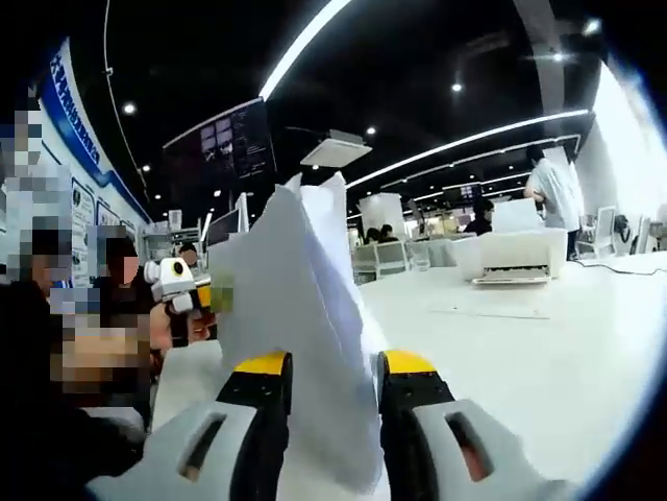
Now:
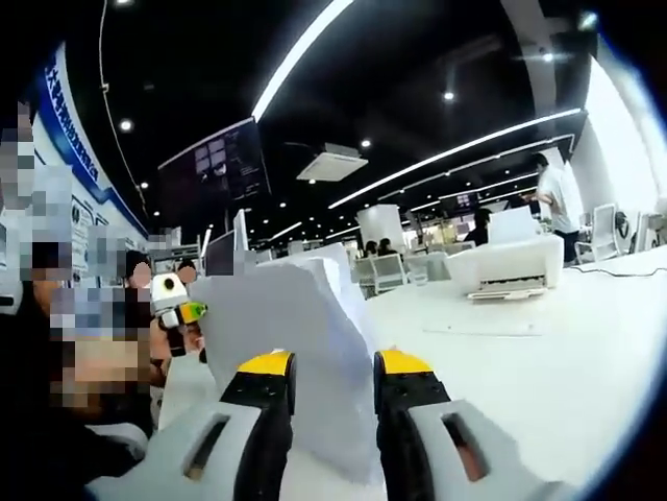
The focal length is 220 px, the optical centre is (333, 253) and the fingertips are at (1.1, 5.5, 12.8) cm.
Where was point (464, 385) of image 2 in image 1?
[466, 368]
